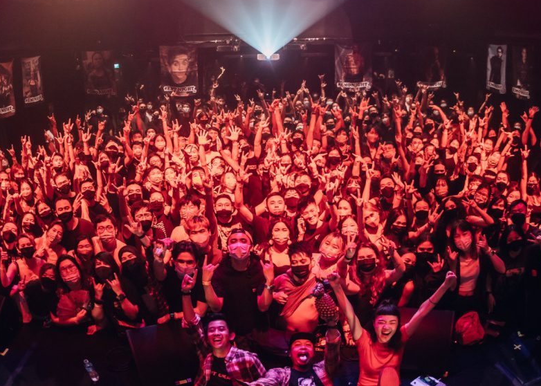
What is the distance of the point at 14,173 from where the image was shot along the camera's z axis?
6.40 metres

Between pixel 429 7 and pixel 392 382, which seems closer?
pixel 392 382

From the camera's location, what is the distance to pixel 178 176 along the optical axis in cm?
571

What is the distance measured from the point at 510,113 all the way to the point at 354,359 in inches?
283

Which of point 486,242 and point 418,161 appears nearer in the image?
point 486,242

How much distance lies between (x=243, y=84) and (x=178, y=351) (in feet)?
28.9

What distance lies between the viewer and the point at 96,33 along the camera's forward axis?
11.6 m

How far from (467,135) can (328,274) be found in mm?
4308

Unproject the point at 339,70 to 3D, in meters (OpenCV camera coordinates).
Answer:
(1.46, -2.59, 11.13)

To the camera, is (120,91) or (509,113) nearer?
(509,113)

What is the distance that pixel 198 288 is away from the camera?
4.36 m

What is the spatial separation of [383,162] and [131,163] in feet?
11.0

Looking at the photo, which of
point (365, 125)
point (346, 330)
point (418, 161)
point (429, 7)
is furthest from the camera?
point (429, 7)

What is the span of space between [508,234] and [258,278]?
7.95 feet

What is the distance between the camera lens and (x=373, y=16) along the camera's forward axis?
39.0 feet

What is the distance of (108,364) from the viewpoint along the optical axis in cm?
455

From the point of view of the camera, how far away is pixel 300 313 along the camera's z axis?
425cm

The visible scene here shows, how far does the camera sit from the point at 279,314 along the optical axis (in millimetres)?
4322

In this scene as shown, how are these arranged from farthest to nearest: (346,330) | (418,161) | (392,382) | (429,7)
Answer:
(429,7), (418,161), (346,330), (392,382)

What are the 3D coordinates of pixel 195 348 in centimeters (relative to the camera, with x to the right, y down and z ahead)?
(-58, 119, 403)

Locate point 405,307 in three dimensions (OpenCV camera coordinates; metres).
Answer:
(1.10, 0.93, 4.29)

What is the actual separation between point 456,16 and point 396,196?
24.9ft

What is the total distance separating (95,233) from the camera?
5.20 m
